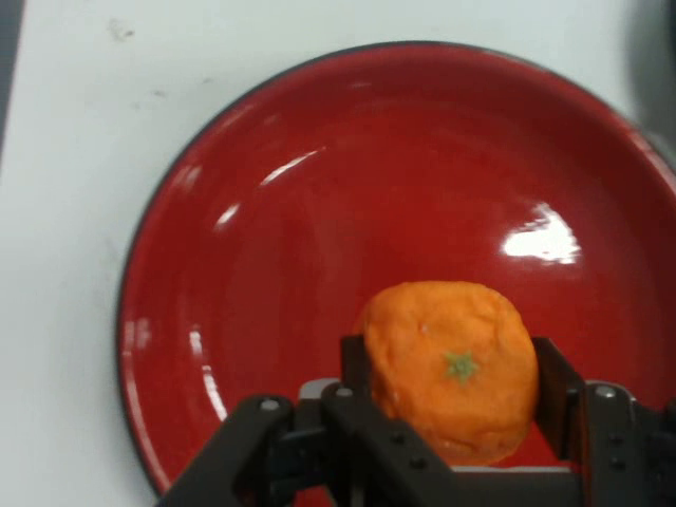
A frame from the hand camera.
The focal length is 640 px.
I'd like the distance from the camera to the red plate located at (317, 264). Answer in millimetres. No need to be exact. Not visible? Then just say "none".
roughly 292 mm

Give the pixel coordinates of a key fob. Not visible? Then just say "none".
none

